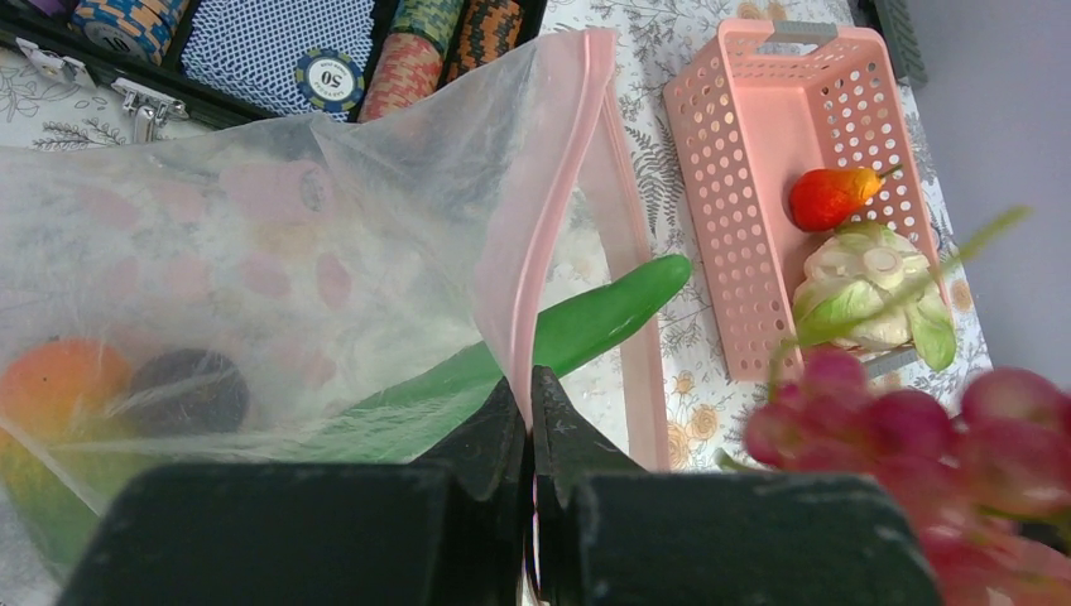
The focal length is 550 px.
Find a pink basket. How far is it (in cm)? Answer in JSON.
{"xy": [747, 152], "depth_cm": 40.6}
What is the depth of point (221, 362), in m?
0.308
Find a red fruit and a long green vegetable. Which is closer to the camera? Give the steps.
Red fruit: pixel (827, 196), depth: about 48.8 cm
Long green vegetable: pixel (606, 316), depth: about 17.2 cm
Compare the depths: 17.2 < 48.8
Closer: long green vegetable
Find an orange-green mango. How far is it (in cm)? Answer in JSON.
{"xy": [51, 378], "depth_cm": 27.2}
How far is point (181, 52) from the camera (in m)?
0.303
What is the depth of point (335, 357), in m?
0.336
